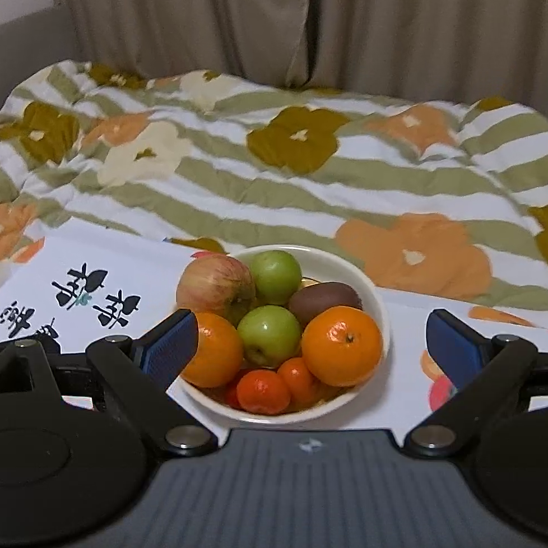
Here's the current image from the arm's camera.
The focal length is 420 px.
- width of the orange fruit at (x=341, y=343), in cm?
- 6.0 cm.
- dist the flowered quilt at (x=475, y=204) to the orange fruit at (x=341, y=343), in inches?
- 23.4 in.
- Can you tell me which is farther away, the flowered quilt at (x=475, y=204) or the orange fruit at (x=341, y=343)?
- The flowered quilt.
